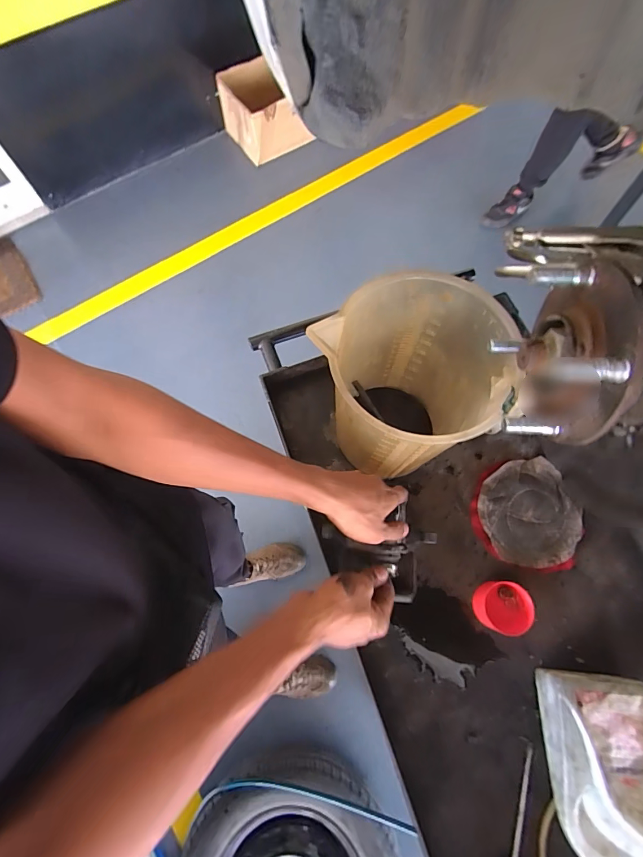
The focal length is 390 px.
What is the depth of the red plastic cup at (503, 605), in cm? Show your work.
Edge pixels: (471, 609), (534, 609)
Real size: about 9.0 cm
Size in pixels = 534 - 471 = 63 px
Depth = focal length * real size / size in pixels = 390 * 9.0 / 63 = 55.7 cm
